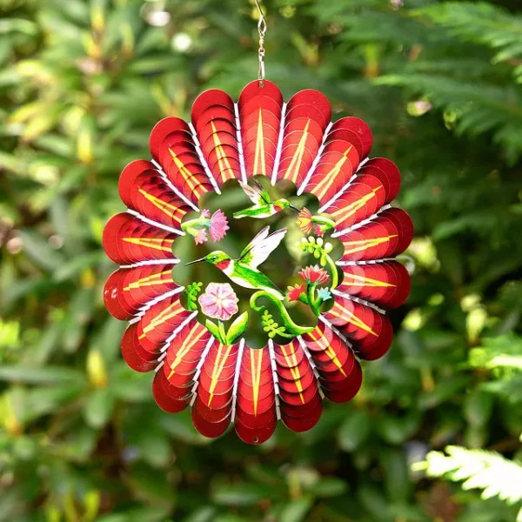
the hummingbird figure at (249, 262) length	0.084m
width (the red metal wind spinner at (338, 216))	0.289m
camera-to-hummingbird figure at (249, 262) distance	0.920m
